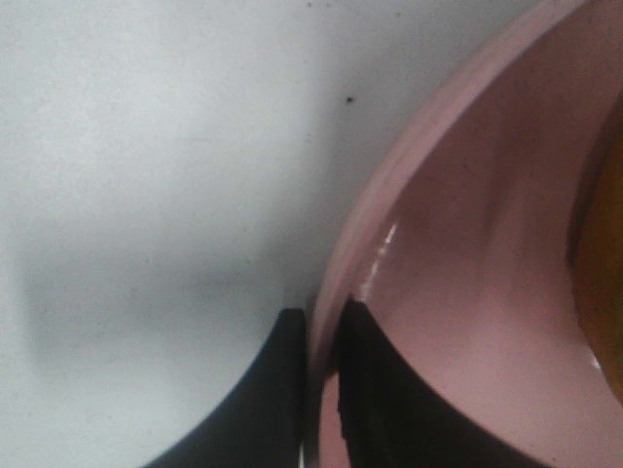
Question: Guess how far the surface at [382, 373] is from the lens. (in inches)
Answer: The surface at [382, 373] sits about 3.4in away.

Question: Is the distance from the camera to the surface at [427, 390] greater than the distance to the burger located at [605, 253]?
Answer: No

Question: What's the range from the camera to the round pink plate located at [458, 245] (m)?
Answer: 0.111m from the camera.

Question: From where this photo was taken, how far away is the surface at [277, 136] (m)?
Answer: Depth: 0.107m.

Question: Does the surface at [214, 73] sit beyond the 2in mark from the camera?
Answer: Yes

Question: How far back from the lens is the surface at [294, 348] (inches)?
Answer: About 3.8in.

